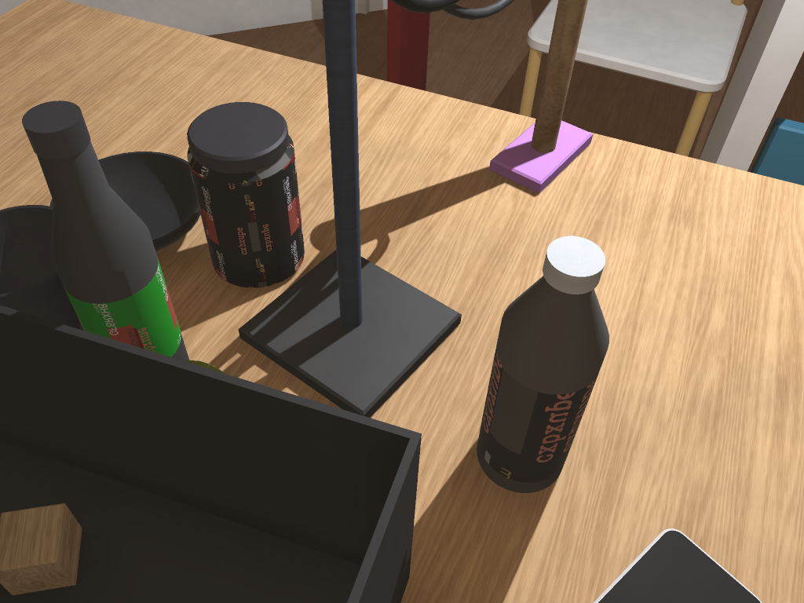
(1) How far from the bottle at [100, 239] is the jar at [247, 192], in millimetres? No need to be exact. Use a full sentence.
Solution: Between the jar at [247, 192] and the bottle at [100, 239], the distance is 135 mm.
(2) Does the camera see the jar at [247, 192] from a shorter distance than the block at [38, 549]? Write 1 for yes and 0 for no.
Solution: 0
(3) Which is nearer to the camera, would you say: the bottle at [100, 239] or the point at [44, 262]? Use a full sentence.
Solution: For the bottle at [100, 239] versus the point at [44, 262], closer to the camera is the bottle at [100, 239].
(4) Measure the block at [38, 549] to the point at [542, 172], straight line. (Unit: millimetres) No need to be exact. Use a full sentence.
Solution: Measured point to point, the block at [38, 549] and the point at [542, 172] are 529 mm apart.
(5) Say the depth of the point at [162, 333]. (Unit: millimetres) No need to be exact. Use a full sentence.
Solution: The camera sees the point at [162, 333] at a depth of 501 mm.
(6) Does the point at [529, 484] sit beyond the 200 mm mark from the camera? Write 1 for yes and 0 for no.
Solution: 1
